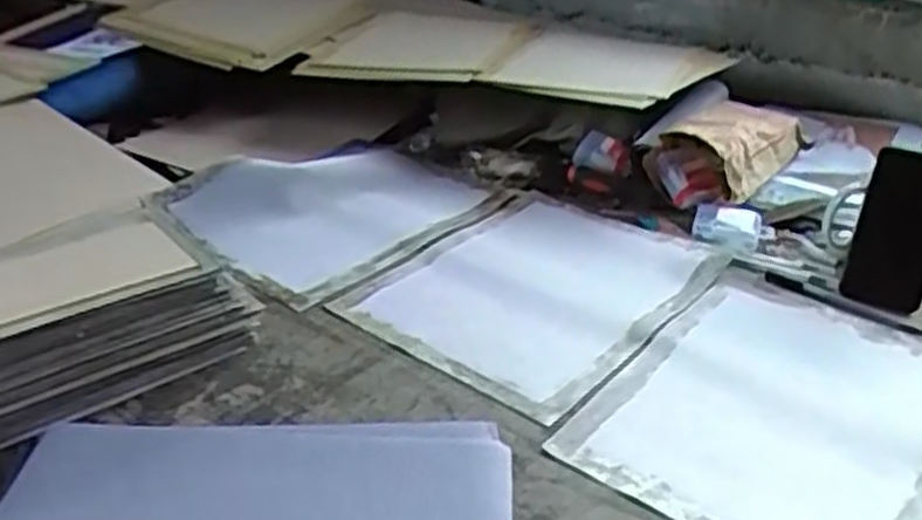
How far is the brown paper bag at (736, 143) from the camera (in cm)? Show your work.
Edge pixels: (673, 123), (762, 186)
True size ≈ 13.0 cm
Size in the image = √((762 − 673)² + (186 − 123)²) = 109 px
Focal length ≈ 910 px
Distance = focal length × true size ÷ size in the image = 910 × 13.0 ÷ 109 = 108.5 cm
